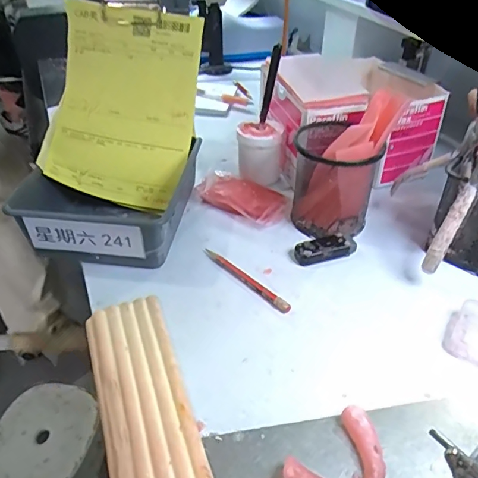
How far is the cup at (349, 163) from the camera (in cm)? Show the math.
Opposite edges: (379, 89), (327, 235)
Physical span parallel to the image plane ≈ 15.8 cm
Span in the image = √((379 - 327)² + (235 - 89)²) = 155 px
Focal length ≈ 460 px
Depth = focal length · physical span / span in the image = 460 · 15.8 / 155 = 46.9 cm
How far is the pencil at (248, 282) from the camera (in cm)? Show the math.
Opposite edges: (206, 248), (289, 311)
Physical span parallel to the image plane ≈ 9.7 cm
Span in the image = √((289 - 206)² + (311 - 248)²) = 104 px
Depth = focal length · physical span / span in the image = 460 · 9.7 / 104 = 42.9 cm
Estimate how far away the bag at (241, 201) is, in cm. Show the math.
Opposite edges: (200, 182), (283, 214)
Physical span parallel to the image plane ≈ 10.2 cm
Span in the image = √((283 - 200)² + (214 - 182)²) = 89 px
Depth = focal length · physical span / span in the image = 460 · 10.2 / 89 = 52.7 cm
